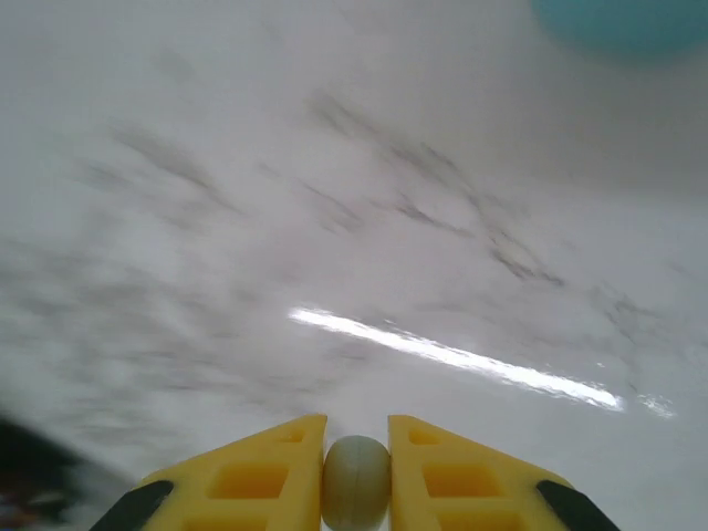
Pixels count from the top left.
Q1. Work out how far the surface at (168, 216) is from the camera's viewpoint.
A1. 0.236m, roughly.

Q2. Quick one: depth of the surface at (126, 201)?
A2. It's roughly 0.246m from the lens.

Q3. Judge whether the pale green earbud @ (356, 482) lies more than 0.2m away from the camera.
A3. no

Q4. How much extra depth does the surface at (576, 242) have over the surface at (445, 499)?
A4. Just about 0.102m.

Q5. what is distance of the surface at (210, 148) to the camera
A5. Close to 0.215m.

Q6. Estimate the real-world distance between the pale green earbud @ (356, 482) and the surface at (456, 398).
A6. I get 0.126m.

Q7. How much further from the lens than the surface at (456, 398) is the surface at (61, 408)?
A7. The surface at (61, 408) is 0.128m farther back.

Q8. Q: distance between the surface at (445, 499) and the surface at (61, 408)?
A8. Straight line: 0.358m.

